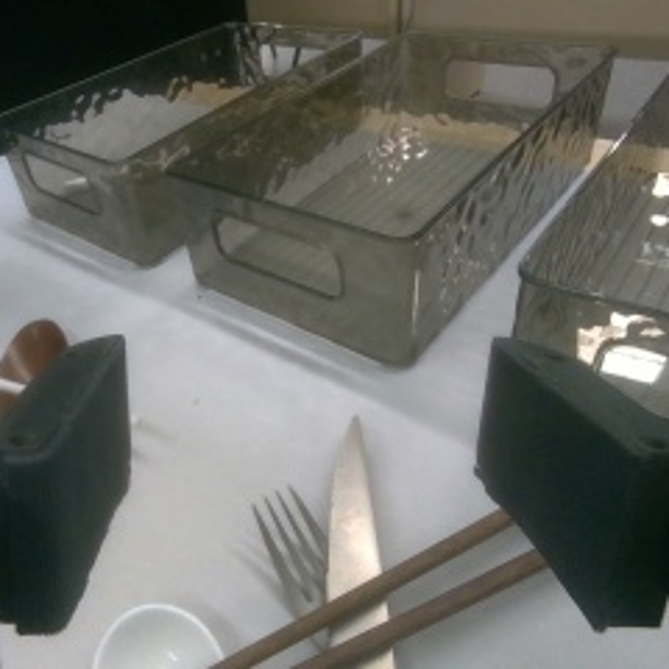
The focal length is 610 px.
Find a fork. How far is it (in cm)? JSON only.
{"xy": [302, 561], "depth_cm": 22.9}
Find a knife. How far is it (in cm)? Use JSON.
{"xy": [355, 564], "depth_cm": 21.5}
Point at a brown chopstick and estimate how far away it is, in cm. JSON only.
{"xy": [483, 531], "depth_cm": 21.5}
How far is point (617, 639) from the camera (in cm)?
19.5
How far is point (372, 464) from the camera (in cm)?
26.0
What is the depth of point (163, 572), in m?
0.236
